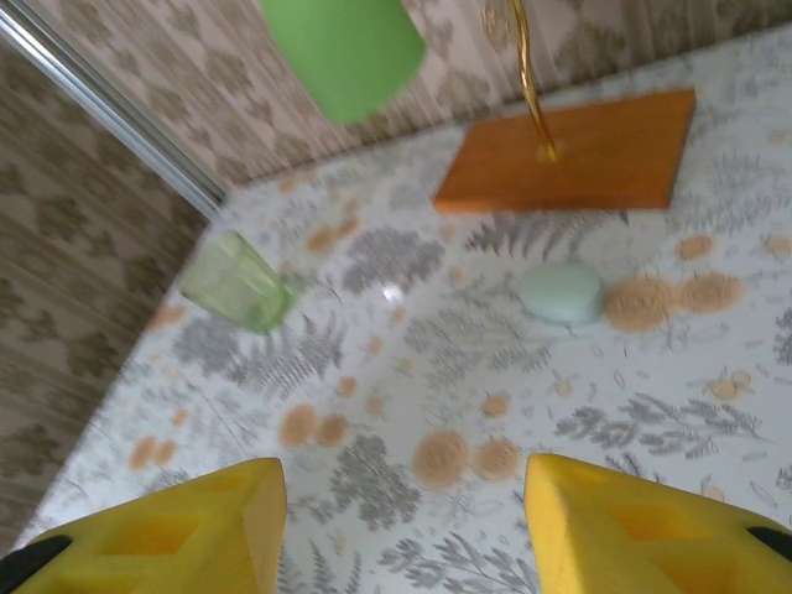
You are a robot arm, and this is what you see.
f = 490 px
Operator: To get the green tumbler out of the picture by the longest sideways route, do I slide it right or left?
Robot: right
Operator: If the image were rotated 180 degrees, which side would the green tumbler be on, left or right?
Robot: right
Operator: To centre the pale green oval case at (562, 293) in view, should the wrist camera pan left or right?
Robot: right
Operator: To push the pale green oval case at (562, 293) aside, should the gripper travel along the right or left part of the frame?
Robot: right
